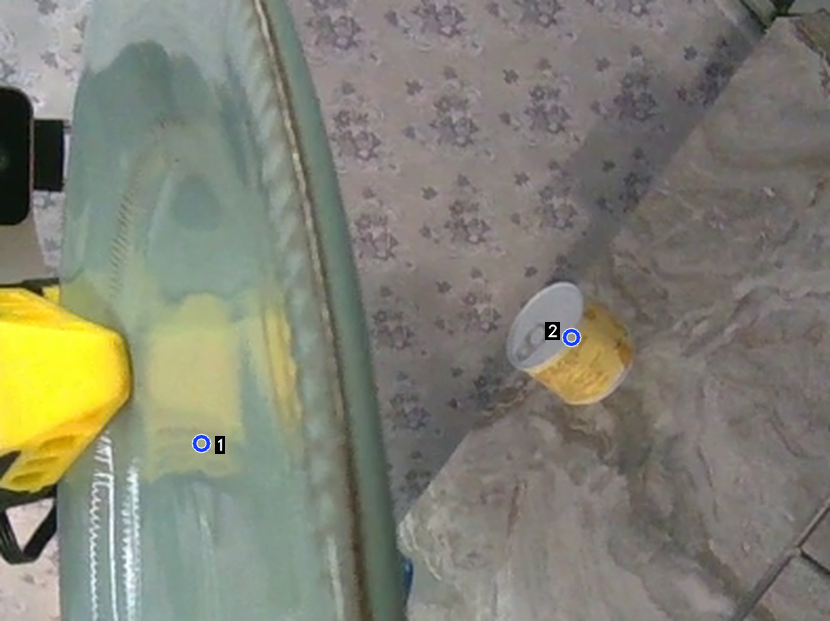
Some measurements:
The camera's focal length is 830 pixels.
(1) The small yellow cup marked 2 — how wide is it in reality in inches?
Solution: about 3.7 inches
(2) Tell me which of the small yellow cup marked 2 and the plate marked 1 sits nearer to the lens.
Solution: the plate
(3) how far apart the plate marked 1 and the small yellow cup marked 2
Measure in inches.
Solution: about 19.2 inches
